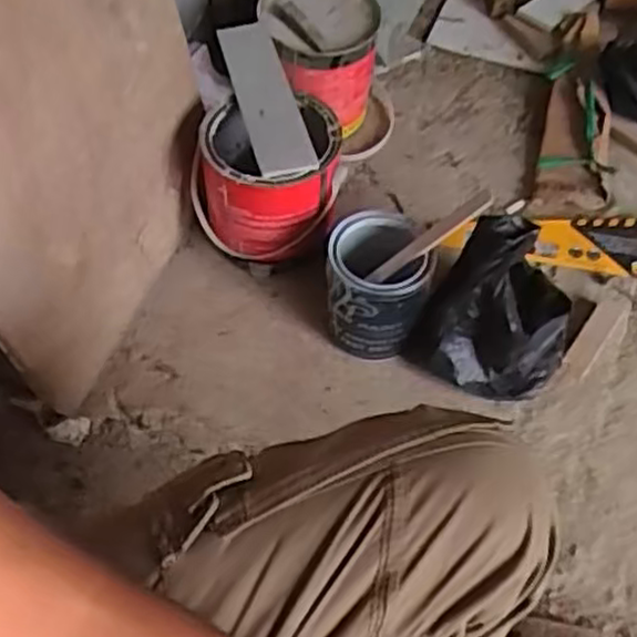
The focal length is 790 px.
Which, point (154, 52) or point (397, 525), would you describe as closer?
point (397, 525)

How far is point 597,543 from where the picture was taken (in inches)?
30.02

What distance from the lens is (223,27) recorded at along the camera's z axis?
0.916 metres

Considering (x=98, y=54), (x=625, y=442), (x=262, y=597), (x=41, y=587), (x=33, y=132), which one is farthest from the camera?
(x=625, y=442)

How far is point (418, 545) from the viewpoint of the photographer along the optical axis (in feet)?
1.345

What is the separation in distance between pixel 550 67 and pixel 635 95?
0.477 feet

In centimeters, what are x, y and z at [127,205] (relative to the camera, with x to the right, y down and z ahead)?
(-20.3, -12.0, 82.8)

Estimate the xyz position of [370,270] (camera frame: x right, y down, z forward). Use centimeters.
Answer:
(5.4, -5.1, 83.7)

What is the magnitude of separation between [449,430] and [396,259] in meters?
0.402

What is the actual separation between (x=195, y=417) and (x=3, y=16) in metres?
0.425

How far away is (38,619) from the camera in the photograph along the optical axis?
305mm

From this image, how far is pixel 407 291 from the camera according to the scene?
0.773 meters

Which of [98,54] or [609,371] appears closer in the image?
[98,54]

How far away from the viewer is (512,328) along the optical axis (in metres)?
0.781

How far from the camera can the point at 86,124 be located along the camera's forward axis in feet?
2.378

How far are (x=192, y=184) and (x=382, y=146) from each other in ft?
0.932

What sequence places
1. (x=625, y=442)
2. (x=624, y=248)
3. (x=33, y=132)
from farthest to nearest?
(x=624, y=248)
(x=625, y=442)
(x=33, y=132)

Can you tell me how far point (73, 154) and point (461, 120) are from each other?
1.892 ft

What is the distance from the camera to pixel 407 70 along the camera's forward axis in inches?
44.41

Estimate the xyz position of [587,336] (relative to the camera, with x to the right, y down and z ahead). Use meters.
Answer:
(0.292, 0.018, 0.879)

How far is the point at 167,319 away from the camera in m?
0.890

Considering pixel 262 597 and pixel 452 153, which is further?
pixel 452 153

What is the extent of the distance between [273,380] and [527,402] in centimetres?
26.5
